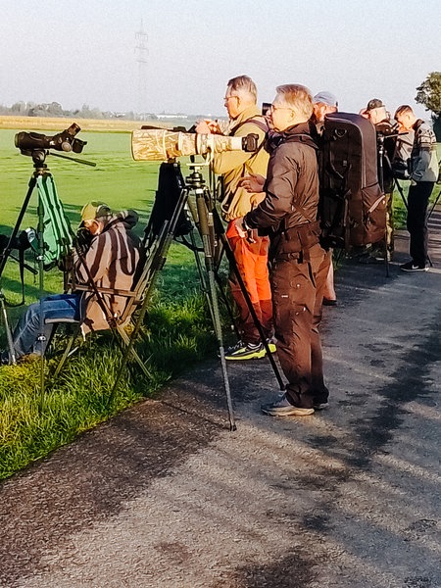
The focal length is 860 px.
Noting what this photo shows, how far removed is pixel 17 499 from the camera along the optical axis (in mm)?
4199

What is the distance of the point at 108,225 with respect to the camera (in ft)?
19.7

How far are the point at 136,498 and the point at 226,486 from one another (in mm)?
468

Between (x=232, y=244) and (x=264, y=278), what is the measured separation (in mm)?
384

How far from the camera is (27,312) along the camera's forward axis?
646 cm

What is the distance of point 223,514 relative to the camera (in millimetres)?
4043

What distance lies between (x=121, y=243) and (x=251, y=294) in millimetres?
1381

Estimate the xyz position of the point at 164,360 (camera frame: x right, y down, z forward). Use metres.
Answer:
(-0.42, 0.50, 6.44)

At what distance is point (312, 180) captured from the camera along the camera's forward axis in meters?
5.08

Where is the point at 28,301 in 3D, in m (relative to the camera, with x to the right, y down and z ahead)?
(-2.11, 0.08, 9.41)

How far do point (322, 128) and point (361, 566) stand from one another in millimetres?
2604

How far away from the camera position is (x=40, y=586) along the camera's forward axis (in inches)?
134

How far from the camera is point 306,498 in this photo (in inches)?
167

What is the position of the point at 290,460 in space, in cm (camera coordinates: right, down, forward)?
(38, 91, 470)

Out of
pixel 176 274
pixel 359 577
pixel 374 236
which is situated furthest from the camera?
pixel 176 274

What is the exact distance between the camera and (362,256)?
37.1 feet

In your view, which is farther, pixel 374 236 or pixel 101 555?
pixel 374 236

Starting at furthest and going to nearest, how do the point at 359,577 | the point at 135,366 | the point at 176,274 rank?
the point at 176,274 → the point at 135,366 → the point at 359,577

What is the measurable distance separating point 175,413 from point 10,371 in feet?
4.84

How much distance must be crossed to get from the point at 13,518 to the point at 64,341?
2947 mm

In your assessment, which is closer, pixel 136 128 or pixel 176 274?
pixel 136 128

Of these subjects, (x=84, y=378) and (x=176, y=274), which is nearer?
(x=84, y=378)

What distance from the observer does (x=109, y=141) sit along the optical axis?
53688 mm
